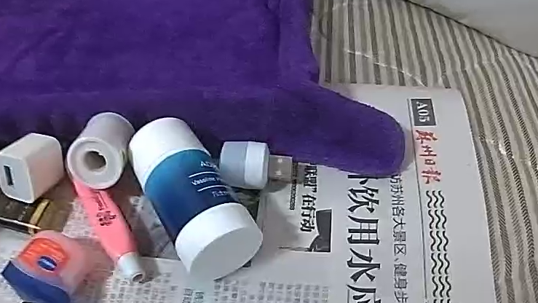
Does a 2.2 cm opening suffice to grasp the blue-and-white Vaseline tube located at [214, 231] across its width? nope
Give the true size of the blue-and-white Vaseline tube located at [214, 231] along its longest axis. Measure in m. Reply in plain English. Physically, the blue-and-white Vaseline tube located at [214, 231] is about 0.081 m in length.
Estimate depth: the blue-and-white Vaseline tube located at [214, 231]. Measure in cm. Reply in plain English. The blue-and-white Vaseline tube located at [214, 231] is at a depth of 17.7 cm.
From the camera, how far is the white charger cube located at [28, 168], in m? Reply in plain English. The white charger cube located at [28, 168] has a depth from the camera of 0.208 m.
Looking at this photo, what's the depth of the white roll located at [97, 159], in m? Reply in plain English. The camera is separated from the white roll located at [97, 159] by 0.218 m.
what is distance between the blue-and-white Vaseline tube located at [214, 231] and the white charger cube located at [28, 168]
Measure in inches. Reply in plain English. The distance separating the blue-and-white Vaseline tube located at [214, 231] and the white charger cube located at [28, 168] is roughly 4.2 in.
